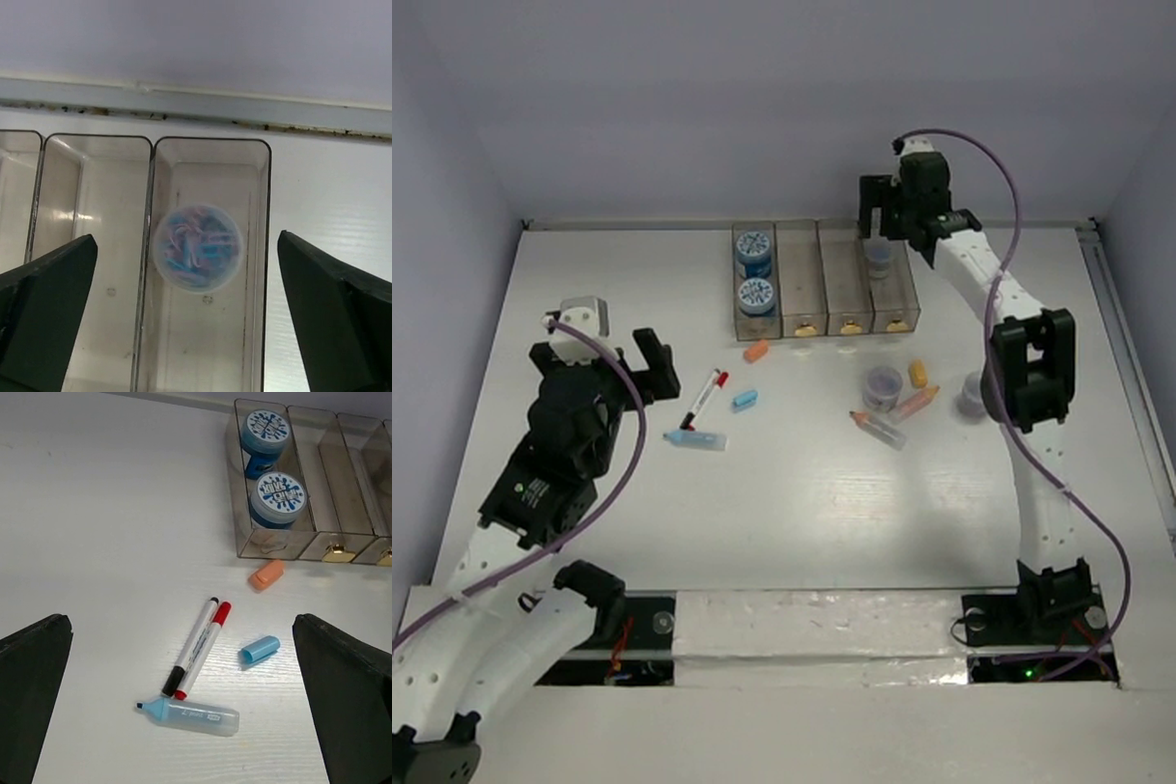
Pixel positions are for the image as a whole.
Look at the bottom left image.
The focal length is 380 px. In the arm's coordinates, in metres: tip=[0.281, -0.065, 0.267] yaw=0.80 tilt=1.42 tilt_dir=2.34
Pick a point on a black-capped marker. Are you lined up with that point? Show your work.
Black-capped marker: pixel (191, 650)
Going straight down, the gripper lands at: (141, 726)
Gap right in the image: about 0.048 m
Gap up in the image: about 0.076 m
Image right, in the arm's axes = (cos(yaw), sin(yaw)) = (cos(0.80), sin(0.80)) = (0.697, 0.717)
Image up, in the arm's axes = (-sin(yaw), cos(yaw)) = (-0.717, 0.697)
Move = gap right * image right + gap up * image up = 0.048 * (0.697, 0.717) + 0.076 * (-0.717, 0.697) = (-0.021, 0.087) m
New position = tip + move = (0.281, -0.065) + (-0.021, 0.087) = (0.260, 0.022) m
Distance to move = sqrt((-0.021)^2 + 0.087^2) = 0.089 m
Lined up (within 0.02 m)? 0.089 >= 0.02, so no
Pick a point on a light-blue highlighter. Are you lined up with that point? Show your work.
Light-blue highlighter: pixel (195, 715)
Going straight down, the gripper lands at: (141, 726)
Gap right in the image: about 0.051 m
Gap up in the image: about 0.009 m
Image right, in the arm's axes = (cos(yaw), sin(yaw)) = (cos(0.80), sin(0.80)) = (0.697, 0.717)
Image up, in the arm's axes = (-sin(yaw), cos(yaw)) = (-0.717, 0.697)
Move = gap right * image right + gap up * image up = 0.051 * (0.697, 0.717) + 0.009 * (-0.717, 0.697) = (0.029, 0.043) m
New position = tip + move = (0.281, -0.065) + (0.029, 0.043) = (0.310, -0.022) m
Distance to move = sqrt(0.029^2 + 0.043^2) = 0.052 m
Lined up (within 0.02 m)? 0.052 >= 0.02, so no
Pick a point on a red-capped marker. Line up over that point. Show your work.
Red-capped marker: pixel (210, 640)
Going straight down, the gripper lands at: (141, 726)
Gap right in the image: about 0.069 m
Gap up in the image: about 0.088 m
Image right, in the arm's axes = (cos(yaw), sin(yaw)) = (cos(0.80), sin(0.80)) = (0.697, 0.717)
Image up, in the arm's axes = (-sin(yaw), cos(yaw)) = (-0.717, 0.697)
Move = gap right * image right + gap up * image up = 0.069 * (0.697, 0.717) + 0.088 * (-0.717, 0.697) = (-0.015, 0.111) m
New position = tip + move = (0.281, -0.065) + (-0.015, 0.111) = (0.266, 0.046) m
Distance to move = sqrt((-0.015)^2 + 0.111^2) = 0.112 m
Lined up already (within 0.02 m)? 0.112 >= 0.02, so no
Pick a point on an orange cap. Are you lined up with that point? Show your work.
Orange cap: pixel (267, 573)
Going straight down, the gripper lands at: (141, 726)
Gap right in the image: about 0.138 m
Gap up in the image: about 0.173 m
Image right, in the arm's axes = (cos(yaw), sin(yaw)) = (cos(0.80), sin(0.80)) = (0.697, 0.717)
Image up, in the arm's axes = (-sin(yaw), cos(yaw)) = (-0.717, 0.697)
Move = gap right * image right + gap up * image up = 0.138 * (0.697, 0.717) + 0.173 * (-0.717, 0.697) = (-0.028, 0.220) m
New position = tip + move = (0.281, -0.065) + (-0.028, 0.220) = (0.253, 0.155) m
Distance to move = sqrt((-0.028)^2 + 0.220^2) = 0.222 m
Lined up (within 0.02 m)? 0.222 >= 0.02, so no
